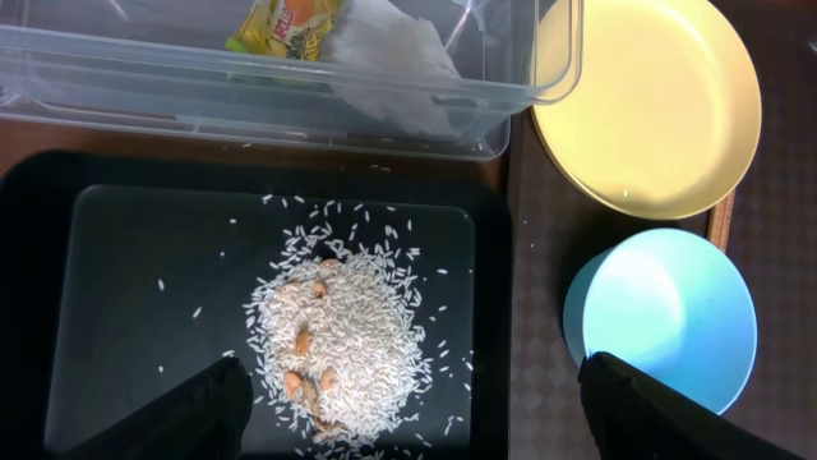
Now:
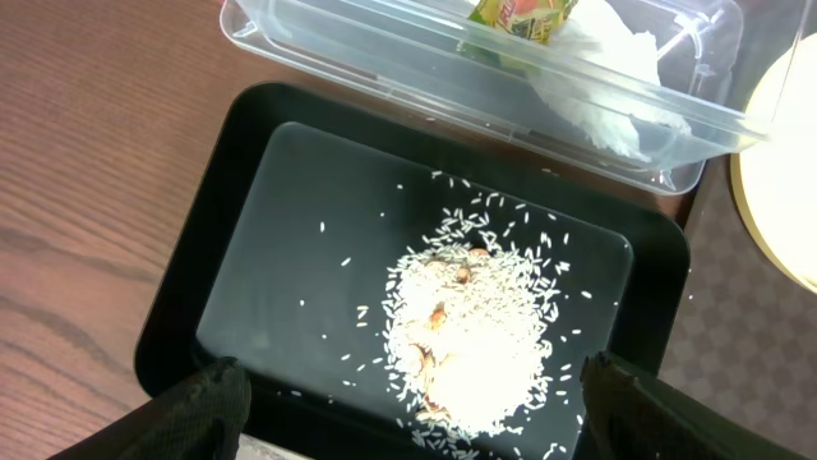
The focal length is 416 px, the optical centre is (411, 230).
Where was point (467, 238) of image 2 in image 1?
[315, 252]
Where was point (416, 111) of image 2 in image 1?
[230, 141]
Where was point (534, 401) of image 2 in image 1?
[422, 385]
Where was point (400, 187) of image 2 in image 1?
[233, 221]
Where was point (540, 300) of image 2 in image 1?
[401, 290]
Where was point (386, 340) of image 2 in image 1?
[261, 376]
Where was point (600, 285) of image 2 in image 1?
[452, 259]
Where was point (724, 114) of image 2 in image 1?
[478, 86]
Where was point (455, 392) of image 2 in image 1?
[343, 404]
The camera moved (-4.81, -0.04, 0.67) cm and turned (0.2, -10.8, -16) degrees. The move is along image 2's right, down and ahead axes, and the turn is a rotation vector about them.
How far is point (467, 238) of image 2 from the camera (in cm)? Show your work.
In image 1: (315, 252)
Lens distortion: small
With the camera's turn undone = (315, 252) rotated by (-0.2, 10.8, 16) degrees = (392, 237)
Parallax in x = 392 - 467 = -75 px
Pixels from centre = 392 - 411 = -19 px
Depth = (focal length · move right - pixels from centre · move ahead) / parallax = (416 · (-4.81) - (-19) · 0.67) / (-75) = (-2000.96 - (-12.73)) / (-75) = -1988.23 / (-75) = 26.5 cm
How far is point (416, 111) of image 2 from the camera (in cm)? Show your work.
In image 1: (230, 141)
Lens distortion: small
With the camera's turn undone = (230, 141) rotated by (-0.2, 10.8, 16) degrees = (345, 114)
Parallax in x = 345 - 416 = -71 px
Pixels from centre = 345 - 411 = -66 px
Depth = (focal length · move right - pixels from centre · move ahead) / parallax = (416 · (-4.81) - (-66) · 0.67) / (-71) = (-2000.96 - (-44.22)) / (-71) = -1956.74 / (-71) = 27.6 cm
